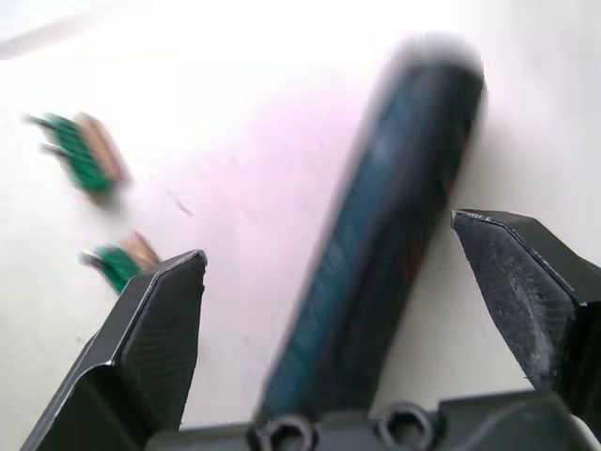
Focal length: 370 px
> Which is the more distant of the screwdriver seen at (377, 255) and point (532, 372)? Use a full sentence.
Given the screwdriver seen at (377, 255) and point (532, 372), the farther one from the lens is the screwdriver seen at (377, 255).
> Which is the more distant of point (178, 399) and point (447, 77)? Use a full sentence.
Given point (178, 399) and point (447, 77), the farther one from the lens is point (447, 77).
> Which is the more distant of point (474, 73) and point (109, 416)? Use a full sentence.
Given point (474, 73) and point (109, 416), the farther one from the lens is point (474, 73).
